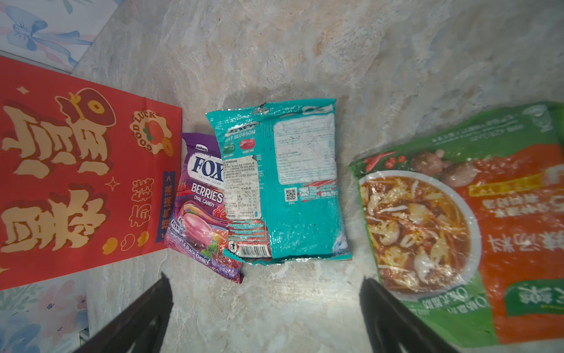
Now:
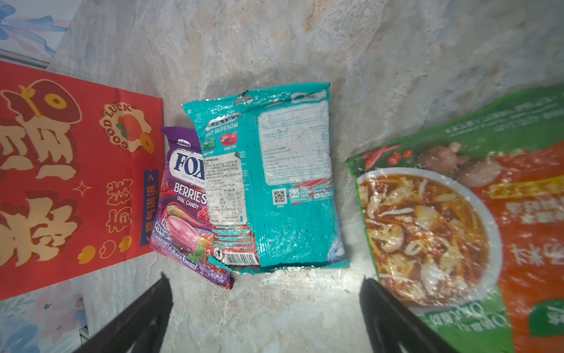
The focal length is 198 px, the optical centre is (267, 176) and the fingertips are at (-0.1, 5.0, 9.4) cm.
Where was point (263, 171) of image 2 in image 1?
[277, 172]
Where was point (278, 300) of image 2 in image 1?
[285, 293]
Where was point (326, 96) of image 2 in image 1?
[332, 110]
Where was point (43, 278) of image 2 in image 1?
[72, 264]
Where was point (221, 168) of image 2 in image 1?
[239, 168]
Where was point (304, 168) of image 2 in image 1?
[313, 170]
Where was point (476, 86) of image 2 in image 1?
[456, 105]
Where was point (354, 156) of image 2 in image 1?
[356, 161]
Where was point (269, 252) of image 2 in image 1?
[280, 244]
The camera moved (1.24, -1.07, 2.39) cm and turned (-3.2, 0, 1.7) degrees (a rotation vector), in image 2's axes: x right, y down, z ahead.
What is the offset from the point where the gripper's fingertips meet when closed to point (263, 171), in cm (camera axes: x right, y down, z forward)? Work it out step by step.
Match in image 1: (277, 172)
Lens distortion: small
Without the rotation = (277, 172) rotated by (3.2, 0, -1.7) degrees = (277, 161)
Parallax in x = 277 - 263 = 14 px
Pixels from centre = 277 - 267 = 10 px
Depth = (focal length * move right - pixels from centre * move ahead) / parallax = (198 * 1.24 - 10 * 2.39) / 14 = (245.52 - 23.9) / 14 = 221.62 / 14 = 15.8 cm
Right of the camera = (x - centre x) * depth / focal length = (263 - 267) * 15.8 / 198 = -0.3 cm
Down from the camera = (y - centre y) * depth / focal length = (171 - 176) * 15.8 / 198 = -0.4 cm
From the fingertips = (right, down, depth) - fingertips = (-0.3, -0.4, 15.8) - (-0.1, 5.0, 9.4) = (-0.2, -5.4, 6.4) cm
Between the fingers? no
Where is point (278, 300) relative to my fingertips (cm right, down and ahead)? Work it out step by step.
Match in image 1: (285, 293)
Lens distortion: small
Without the rotation = (285, 293) rotated by (3.2, 0, -1.7) degrees = (288, 278)
Parallax in y = 278 - 300 = -22 px
Pixels from centre = 278 - 176 = 102 px
Depth = (focal length * move down - pixels from centre * move ahead) / parallax = (198 * (-1.07) - 102 * 2.39) / (-22) = (-211.86 - 243.78) / (-22) = -455.64 / (-22) = 20.7 cm
Right of the camera ~ 1.2 cm
Down from the camera ~ 12.1 cm
From the fingertips = (right, down, depth) - fingertips = (1.2, 12.1, 20.7) - (-0.1, 5.0, 9.4) = (1.3, 7.1, 11.3) cm
Between the fingers? no
